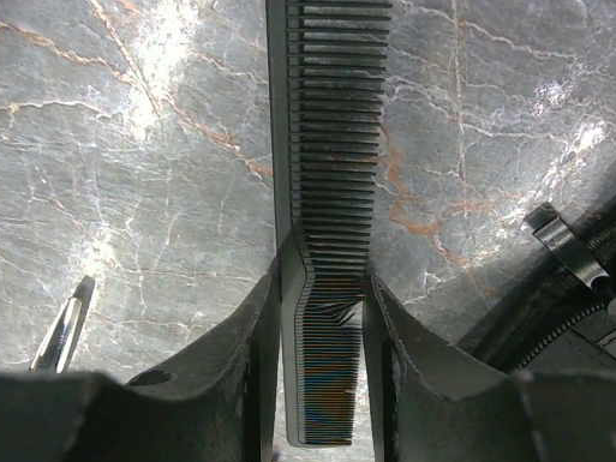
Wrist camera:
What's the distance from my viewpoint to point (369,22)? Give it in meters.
Looking through the camera, point (369,22) is about 0.108 m away.
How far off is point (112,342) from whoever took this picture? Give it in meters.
The camera depth at point (112,342) is 0.174 m.
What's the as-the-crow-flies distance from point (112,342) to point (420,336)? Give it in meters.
Straight-line distance, point (112,342) to point (420,336): 0.125 m.
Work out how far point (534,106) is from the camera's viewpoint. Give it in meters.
Point (534,106) has a depth from the camera of 0.116 m.
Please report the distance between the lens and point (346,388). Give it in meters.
Point (346,388) is at a depth of 0.177 m.
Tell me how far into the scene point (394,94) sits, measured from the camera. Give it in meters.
Point (394,94) sits 0.117 m from the camera.
